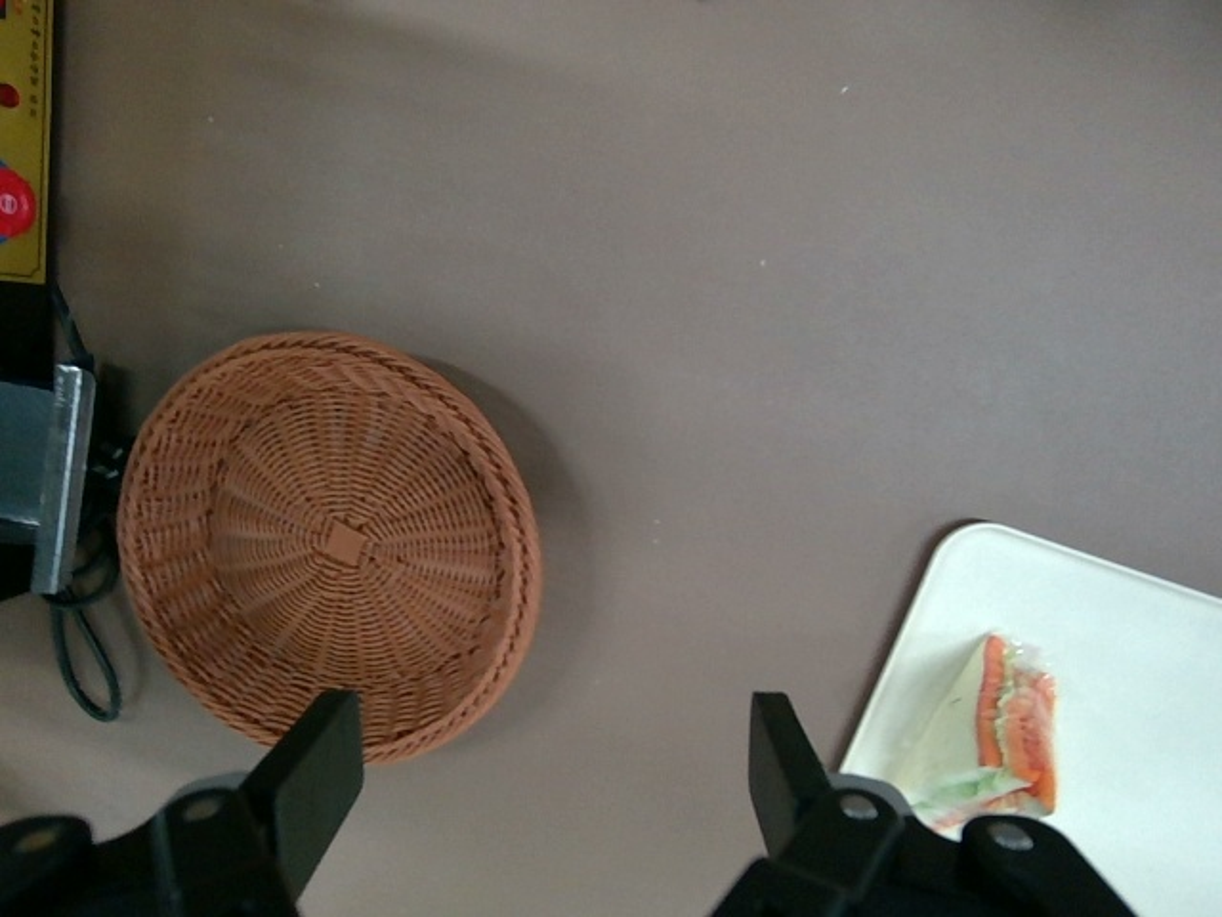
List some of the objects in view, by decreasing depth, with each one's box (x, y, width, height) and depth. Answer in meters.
- brown wicker basket: [118, 332, 422, 430]; 0.518 m
- white tray: [840, 523, 382, 392]; 0.487 m
- wrapped sandwich: [890, 634, 166, 199]; 0.423 m

